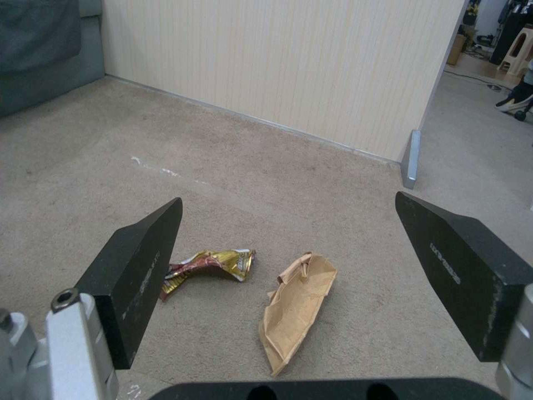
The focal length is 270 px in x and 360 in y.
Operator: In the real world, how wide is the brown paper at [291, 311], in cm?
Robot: Roughly 8.1 centimeters
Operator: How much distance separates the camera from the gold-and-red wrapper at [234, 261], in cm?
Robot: Roughly 51.8 centimeters
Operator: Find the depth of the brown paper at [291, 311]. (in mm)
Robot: Roughly 473 millimeters
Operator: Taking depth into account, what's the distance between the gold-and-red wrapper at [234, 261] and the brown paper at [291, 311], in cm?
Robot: Roughly 13.0 centimeters
